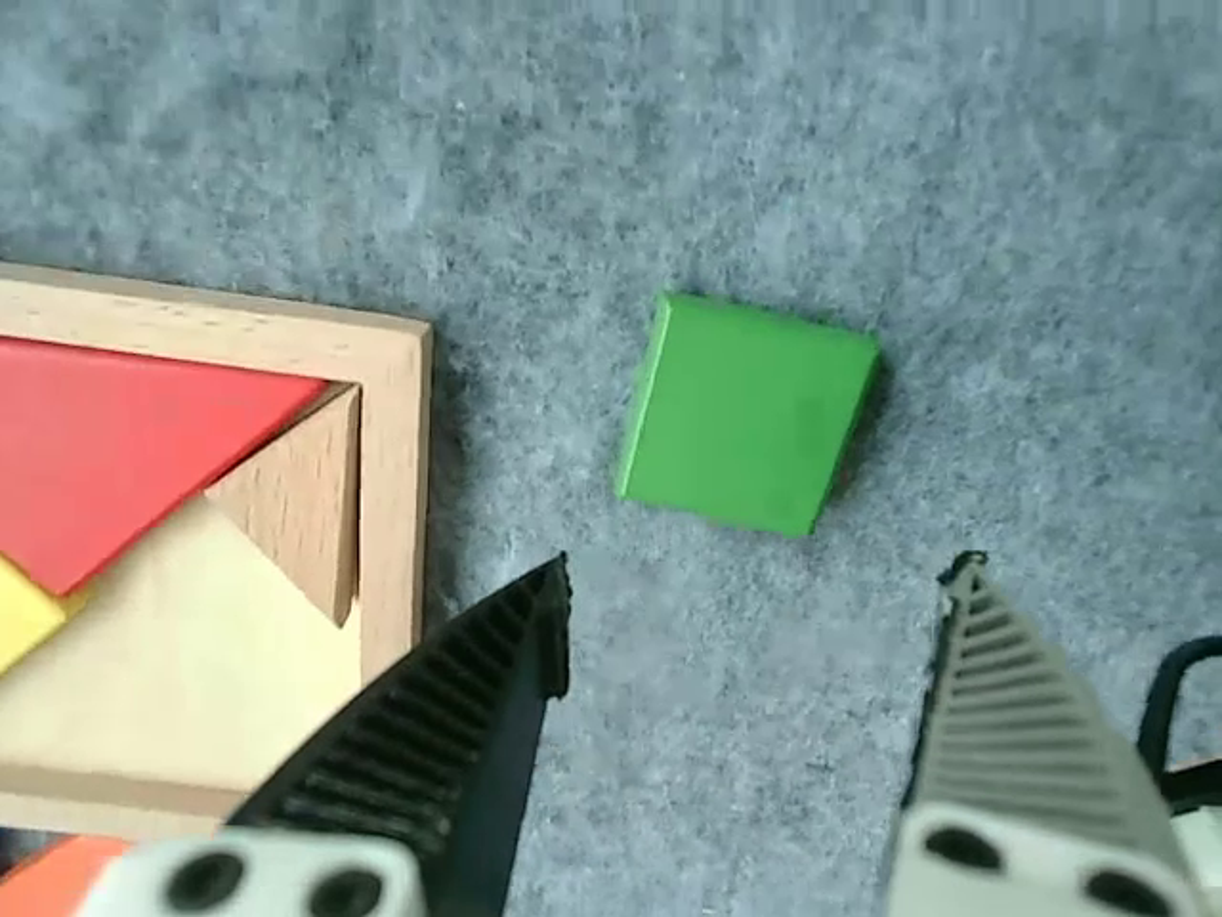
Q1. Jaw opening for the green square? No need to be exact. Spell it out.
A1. Four centimetres

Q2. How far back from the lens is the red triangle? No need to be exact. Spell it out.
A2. Fourteen centimetres

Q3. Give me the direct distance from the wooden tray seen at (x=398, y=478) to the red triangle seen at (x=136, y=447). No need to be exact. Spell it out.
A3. Four centimetres

